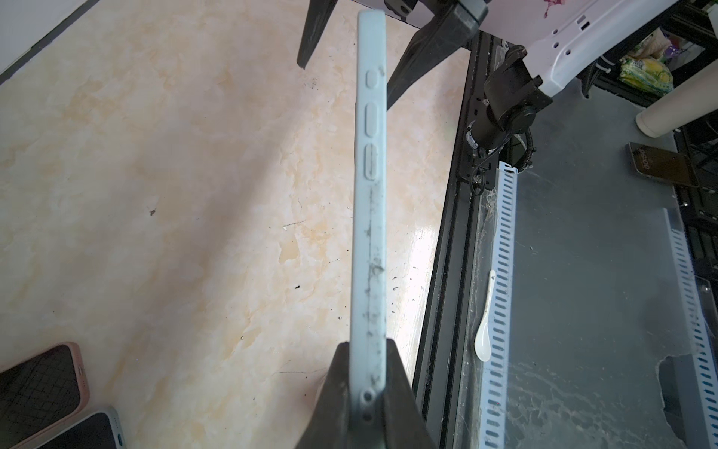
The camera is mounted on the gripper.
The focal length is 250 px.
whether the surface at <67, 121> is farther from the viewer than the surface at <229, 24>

no

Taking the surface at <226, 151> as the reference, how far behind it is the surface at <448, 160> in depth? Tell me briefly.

0.071 m.

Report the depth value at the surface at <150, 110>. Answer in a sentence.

Its depth is about 0.400 m.

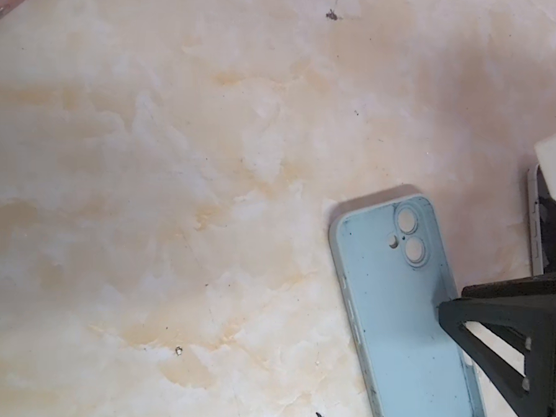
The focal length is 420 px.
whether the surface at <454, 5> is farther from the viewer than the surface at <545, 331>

yes

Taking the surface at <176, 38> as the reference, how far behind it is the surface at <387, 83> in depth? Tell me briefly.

0.052 m.

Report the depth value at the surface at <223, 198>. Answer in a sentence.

Its depth is about 0.222 m.

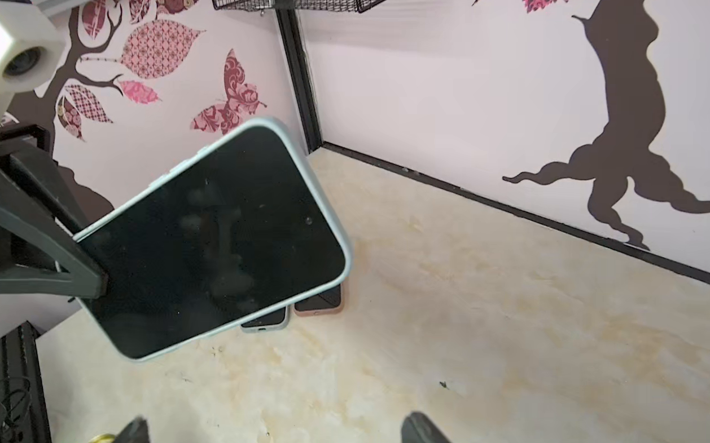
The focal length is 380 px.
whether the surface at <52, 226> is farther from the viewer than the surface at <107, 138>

no

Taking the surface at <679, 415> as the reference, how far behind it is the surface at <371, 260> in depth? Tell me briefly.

0.201 m.

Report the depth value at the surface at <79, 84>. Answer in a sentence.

Its depth is about 0.578 m.

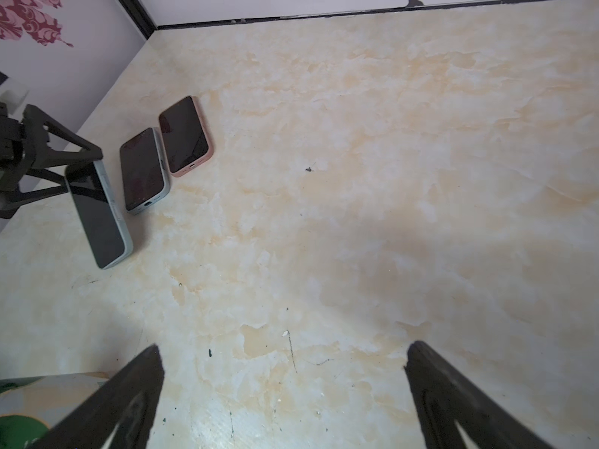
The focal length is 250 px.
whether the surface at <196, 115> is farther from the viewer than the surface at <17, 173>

yes

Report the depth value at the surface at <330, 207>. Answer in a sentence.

Its depth is about 0.294 m.

